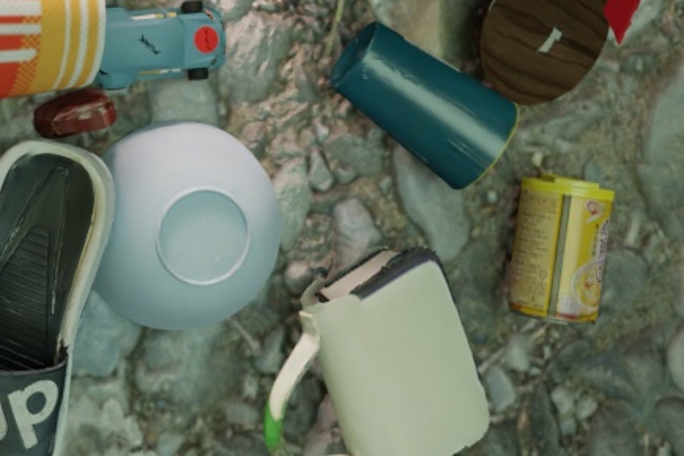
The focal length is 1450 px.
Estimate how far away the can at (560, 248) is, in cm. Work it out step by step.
Opposite edges: (568, 177), (550, 319)
Real size ≈ 10.7 cm
Size in pixels = √((568 − 550)² + (319 − 177)²) = 143 px
Distance = focal length × real size / size in pixels = 1450 × 10.7 / 143 = 108.5 cm
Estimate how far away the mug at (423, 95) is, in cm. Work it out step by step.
Opposite edges: (354, 38), (498, 158)
Real size ≈ 13.6 cm
Size in pixels = √((498 − 354)² + (158 − 38)²) = 187 px
Distance = focal length × real size / size in pixels = 1450 × 13.6 / 187 = 105.5 cm
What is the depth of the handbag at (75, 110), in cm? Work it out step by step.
Opposite edges: (32, 122), (115, 104)
Real size ≈ 5.6 cm
Size in pixels = √((115 − 32)² + (122 − 104)²) = 85 px
Distance = focal length × real size / size in pixels = 1450 × 5.6 / 85 = 95.5 cm
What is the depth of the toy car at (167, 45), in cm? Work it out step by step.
Opposite edges: (102, 50), (225, 41)
Real size ≈ 8.7 cm
Size in pixels = √((225 − 102)² + (50 − 41)²) = 123 px
Distance = focal length × real size / size in pixels = 1450 × 8.7 / 123 = 102.6 cm
